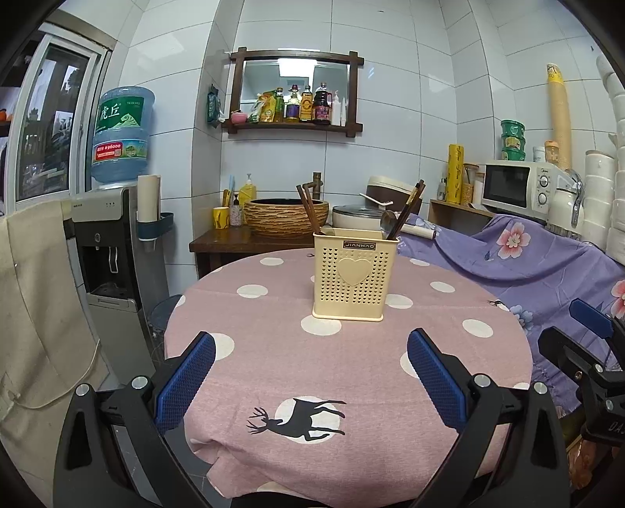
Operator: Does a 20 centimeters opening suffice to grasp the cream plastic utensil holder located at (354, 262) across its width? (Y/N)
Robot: Y
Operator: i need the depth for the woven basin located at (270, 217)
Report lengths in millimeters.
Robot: Maybe 935 millimeters.
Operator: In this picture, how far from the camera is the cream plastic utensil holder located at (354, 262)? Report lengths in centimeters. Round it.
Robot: Depth: 40 centimeters.
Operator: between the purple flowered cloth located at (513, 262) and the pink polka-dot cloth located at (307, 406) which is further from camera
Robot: The purple flowered cloth, by depth.
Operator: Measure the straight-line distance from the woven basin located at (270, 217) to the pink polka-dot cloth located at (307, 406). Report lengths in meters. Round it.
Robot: I'd say 0.79 meters.
